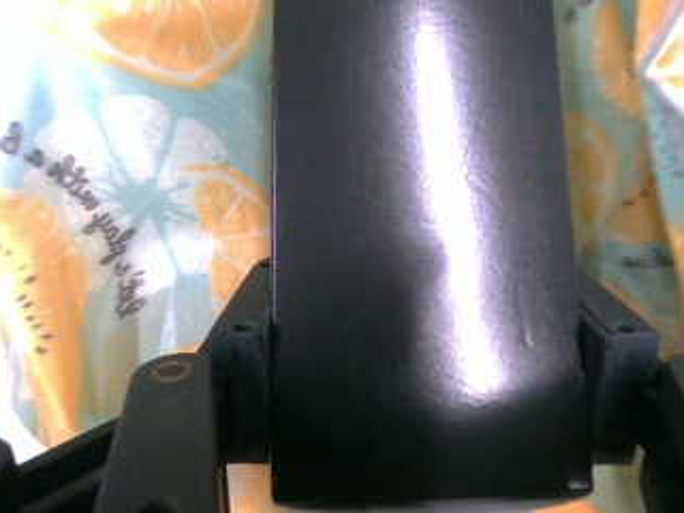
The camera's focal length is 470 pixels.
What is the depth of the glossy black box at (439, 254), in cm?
8.3
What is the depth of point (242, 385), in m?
0.074
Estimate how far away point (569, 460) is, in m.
0.075
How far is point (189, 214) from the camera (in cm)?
9.2
